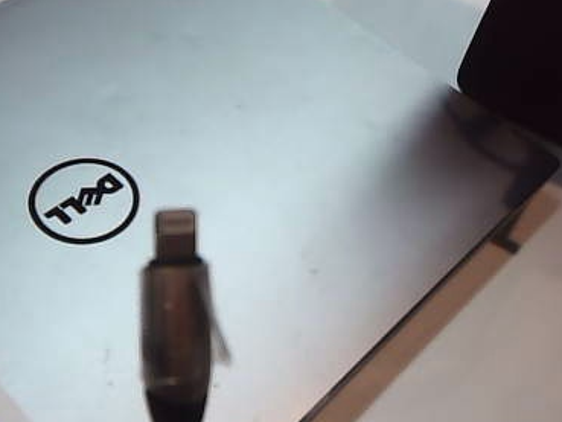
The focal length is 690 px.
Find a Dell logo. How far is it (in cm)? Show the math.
Pixel: (84, 200)
Edges: (29, 201), (137, 201)
Span in the image = 137 - 29 = 108 px
Physical span ≈ 3.9 cm
Depth = focal length · physical span / span in the image = 690 · 3.9 / 108 = 24.9 cm
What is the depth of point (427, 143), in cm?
29.0
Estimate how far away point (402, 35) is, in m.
0.356
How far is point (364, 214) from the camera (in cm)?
26.6
